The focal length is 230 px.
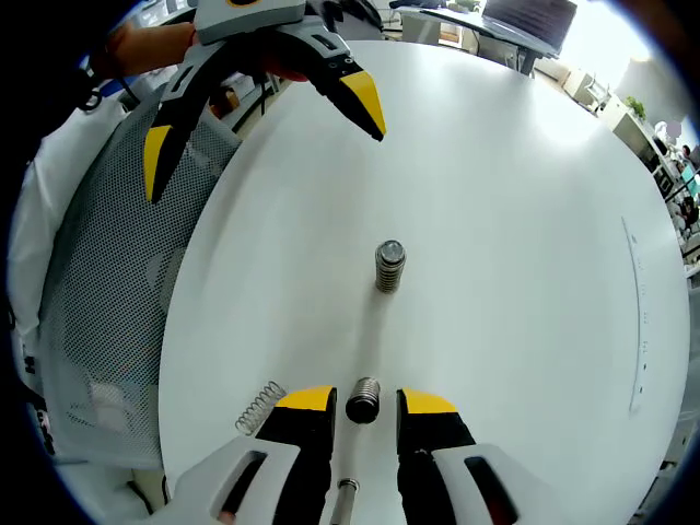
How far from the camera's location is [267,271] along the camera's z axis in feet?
0.572

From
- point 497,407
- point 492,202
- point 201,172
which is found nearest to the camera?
point 497,407

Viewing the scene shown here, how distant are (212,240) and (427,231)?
19.5 cm

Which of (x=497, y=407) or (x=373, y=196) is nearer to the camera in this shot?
(x=497, y=407)

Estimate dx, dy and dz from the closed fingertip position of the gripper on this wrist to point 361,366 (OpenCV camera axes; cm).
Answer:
(-0.4, -0.1, 2.6)

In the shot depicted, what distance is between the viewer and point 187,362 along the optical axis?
156mm

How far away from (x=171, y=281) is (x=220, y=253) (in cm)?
9.4

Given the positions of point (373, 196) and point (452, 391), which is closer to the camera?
point (452, 391)

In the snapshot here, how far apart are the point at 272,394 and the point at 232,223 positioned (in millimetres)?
155

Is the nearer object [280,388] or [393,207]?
[280,388]

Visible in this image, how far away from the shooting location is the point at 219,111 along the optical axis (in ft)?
3.708

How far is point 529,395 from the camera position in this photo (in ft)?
0.440

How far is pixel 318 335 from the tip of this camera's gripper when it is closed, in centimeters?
5.3

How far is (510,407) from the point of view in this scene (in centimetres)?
13.4

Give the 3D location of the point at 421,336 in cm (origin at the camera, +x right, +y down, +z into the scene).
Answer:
(4.2, 4.0, 15.5)

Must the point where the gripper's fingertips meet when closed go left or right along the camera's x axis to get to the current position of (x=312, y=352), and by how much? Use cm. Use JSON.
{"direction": "left", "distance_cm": 3.9}

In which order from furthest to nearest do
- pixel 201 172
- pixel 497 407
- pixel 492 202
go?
pixel 201 172 → pixel 492 202 → pixel 497 407

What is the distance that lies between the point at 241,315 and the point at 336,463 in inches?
5.38

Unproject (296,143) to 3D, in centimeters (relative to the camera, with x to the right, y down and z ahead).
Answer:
(-7.0, -14.7, 21.4)

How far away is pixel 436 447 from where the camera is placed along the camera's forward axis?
0.056 metres

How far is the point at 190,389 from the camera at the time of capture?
0.148m

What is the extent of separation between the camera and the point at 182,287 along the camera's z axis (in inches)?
6.92

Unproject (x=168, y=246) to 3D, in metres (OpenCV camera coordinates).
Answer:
(-0.218, -0.036, 0.193)

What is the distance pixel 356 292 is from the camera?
0.545ft

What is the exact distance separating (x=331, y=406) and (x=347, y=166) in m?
0.195

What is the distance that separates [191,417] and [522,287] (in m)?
0.314

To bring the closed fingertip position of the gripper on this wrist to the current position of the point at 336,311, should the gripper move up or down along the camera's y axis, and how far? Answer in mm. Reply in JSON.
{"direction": "up", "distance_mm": 39}
